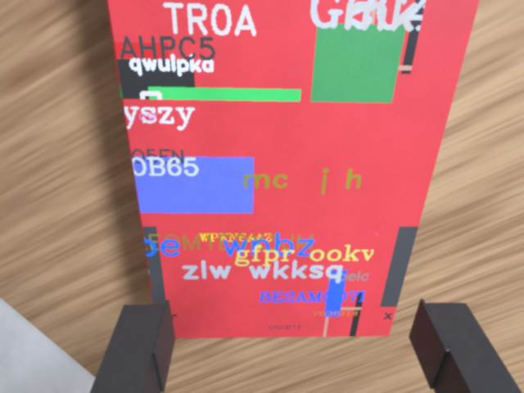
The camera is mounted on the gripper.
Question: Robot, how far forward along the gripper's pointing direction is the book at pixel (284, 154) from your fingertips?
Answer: Around 7.9 centimetres to go.

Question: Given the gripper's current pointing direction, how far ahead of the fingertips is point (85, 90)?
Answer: 10.1 centimetres in the pointing direction.

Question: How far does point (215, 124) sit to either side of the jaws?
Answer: Close to 2.6 centimetres left.

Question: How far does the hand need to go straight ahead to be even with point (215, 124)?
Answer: Around 7.9 centimetres to go.

